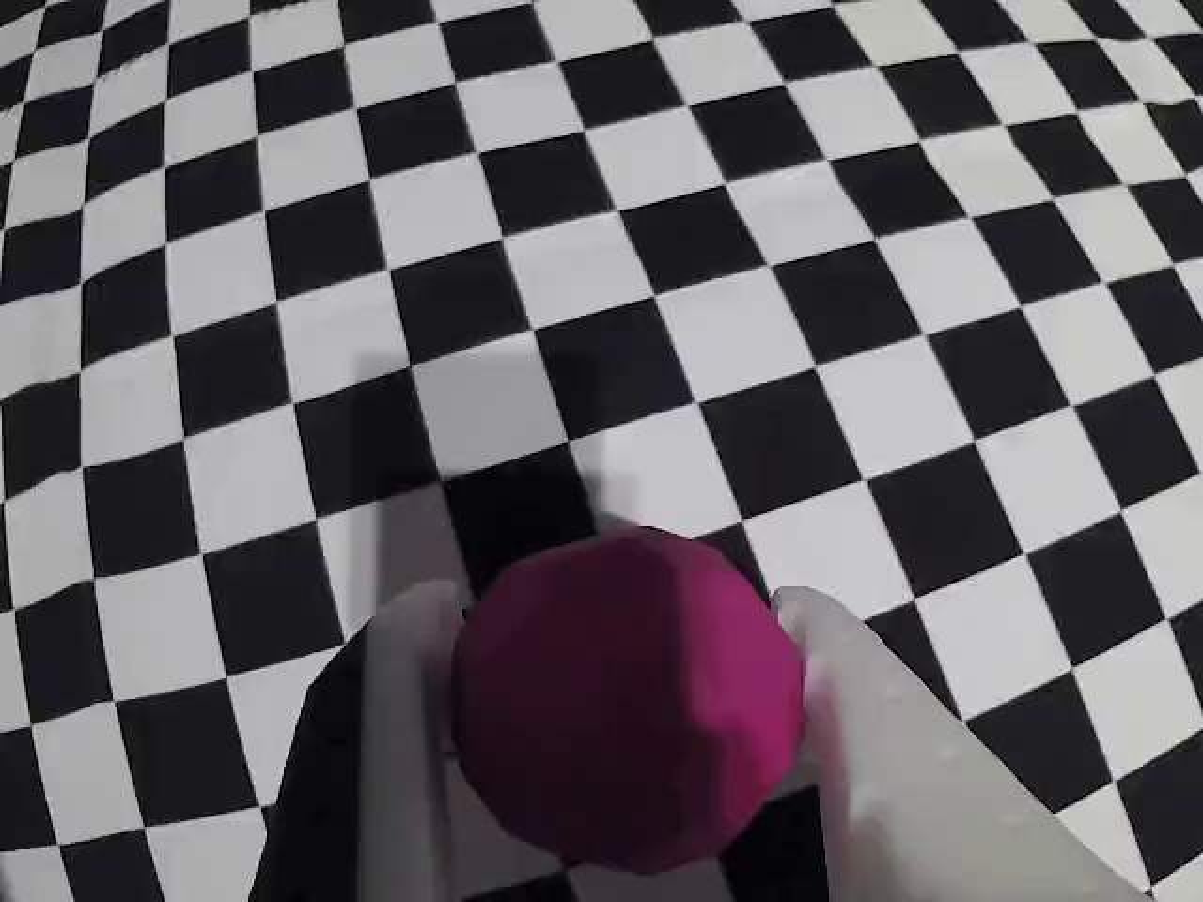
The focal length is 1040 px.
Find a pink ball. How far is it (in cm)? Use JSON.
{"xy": [628, 677], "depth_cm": 9.1}
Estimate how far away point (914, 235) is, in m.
0.177
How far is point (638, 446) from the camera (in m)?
0.157
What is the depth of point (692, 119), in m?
0.186
